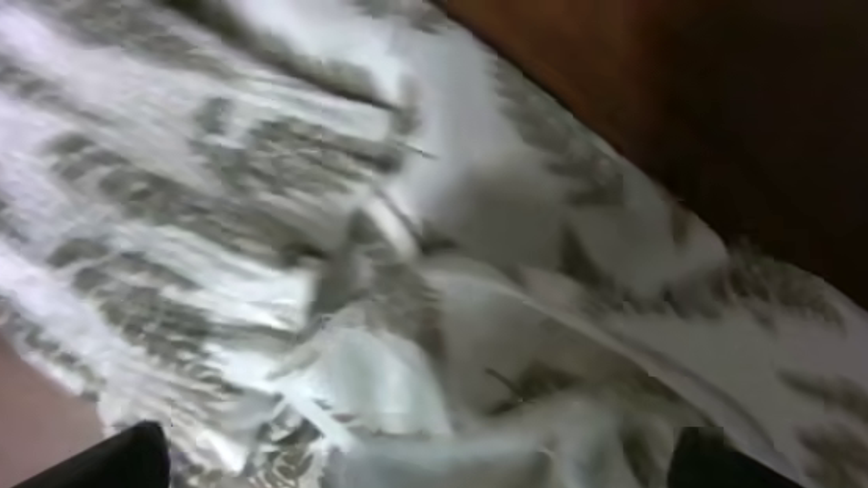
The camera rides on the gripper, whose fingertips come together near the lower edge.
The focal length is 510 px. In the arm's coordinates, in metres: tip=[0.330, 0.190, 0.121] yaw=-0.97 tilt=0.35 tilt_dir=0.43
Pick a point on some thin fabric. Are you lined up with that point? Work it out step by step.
Thin fabric: pixel (222, 284)
Spot straight below the gripper: (401, 349)
Error right in the picture ≈ -0.064 m
Error up in the picture ≈ 0.026 m
Picture right, in the arm's axes = (cos(yaw), sin(yaw)) = (cos(-0.97), sin(-0.97)) = (0.565, -0.825)
Picture up, in the arm's axes = (-sin(yaw), cos(yaw)) = (0.825, 0.565)
Move = error right * picture right + error up * picture up = -0.064 * (0.565, -0.825) + 0.026 * (0.825, 0.565) = (-0.015, 0.067) m
Target = tip + move = (0.330, 0.190) + (-0.015, 0.067) = (0.315, 0.257) m
Distance to move = sqrt((-0.015)^2 + 0.067^2) = 0.069 m
Lined up (within 0.02 m)? 0.069 >= 0.02, so no
